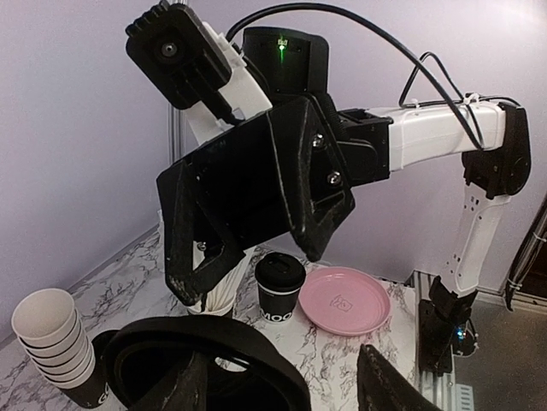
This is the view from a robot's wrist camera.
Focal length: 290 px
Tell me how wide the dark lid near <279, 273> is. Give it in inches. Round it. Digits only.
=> 3
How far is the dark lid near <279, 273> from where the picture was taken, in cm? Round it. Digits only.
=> 48
